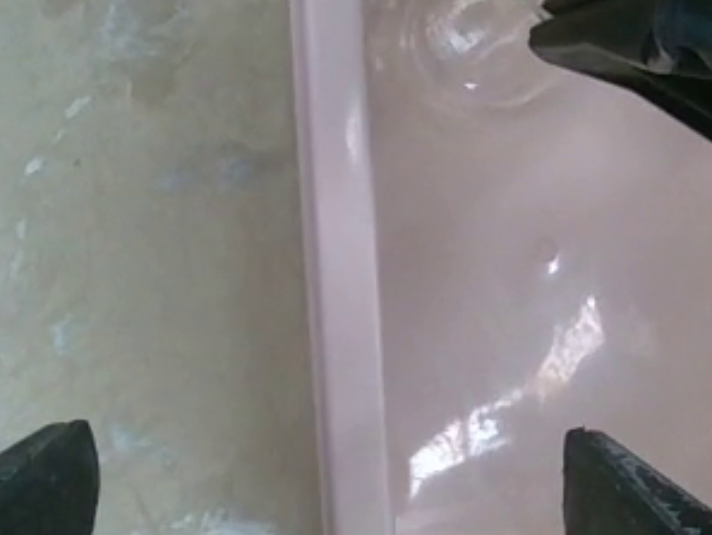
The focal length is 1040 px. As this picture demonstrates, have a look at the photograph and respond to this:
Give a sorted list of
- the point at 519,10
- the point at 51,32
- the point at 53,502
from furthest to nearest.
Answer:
the point at 519,10, the point at 51,32, the point at 53,502

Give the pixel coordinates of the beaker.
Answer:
(471, 22)

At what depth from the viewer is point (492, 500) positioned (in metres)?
0.359

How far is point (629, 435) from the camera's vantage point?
14.57 inches

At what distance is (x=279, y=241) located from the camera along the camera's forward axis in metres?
0.336

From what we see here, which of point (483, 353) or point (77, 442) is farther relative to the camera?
point (483, 353)

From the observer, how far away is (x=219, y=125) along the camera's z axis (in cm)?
32.9

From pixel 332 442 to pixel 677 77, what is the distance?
0.120 m

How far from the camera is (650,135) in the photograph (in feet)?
1.193

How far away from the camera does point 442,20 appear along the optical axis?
1.126 feet

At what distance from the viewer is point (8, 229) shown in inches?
12.44

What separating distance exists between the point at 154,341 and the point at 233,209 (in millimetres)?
49

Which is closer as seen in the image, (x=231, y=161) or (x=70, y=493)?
(x=70, y=493)

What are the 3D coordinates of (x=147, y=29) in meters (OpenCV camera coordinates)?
(-0.064, -0.073, 0.322)

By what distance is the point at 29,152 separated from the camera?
1.037 feet

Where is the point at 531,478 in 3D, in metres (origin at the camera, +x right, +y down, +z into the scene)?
(0.062, 0.074, 0.362)

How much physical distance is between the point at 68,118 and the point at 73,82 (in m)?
0.011

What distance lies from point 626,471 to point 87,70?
24.4 cm
